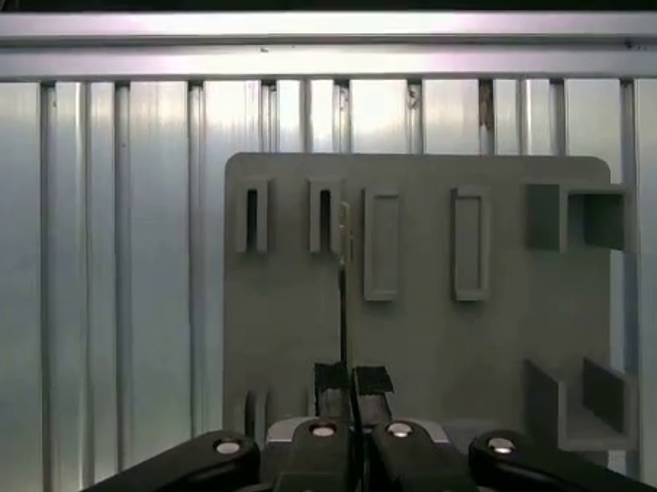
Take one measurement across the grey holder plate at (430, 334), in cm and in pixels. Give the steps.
True span ≈ 20.6 cm
Edges: (225, 299), (608, 303)
Span in the image = √((608 - 225)² + (303 - 299)²) = 383 px
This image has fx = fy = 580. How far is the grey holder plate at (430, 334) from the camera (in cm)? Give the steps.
Distance from the camera = focal length × true span / span in the image = 580 × 20.6 / 383 = 31.2 cm
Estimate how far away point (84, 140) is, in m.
0.312
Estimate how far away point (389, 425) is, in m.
0.115
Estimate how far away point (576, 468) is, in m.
0.098
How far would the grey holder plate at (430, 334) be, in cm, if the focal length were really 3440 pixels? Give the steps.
Distance from the camera = focal length × true span / span in the image = 3440 × 20.6 / 383 = 185.0 cm
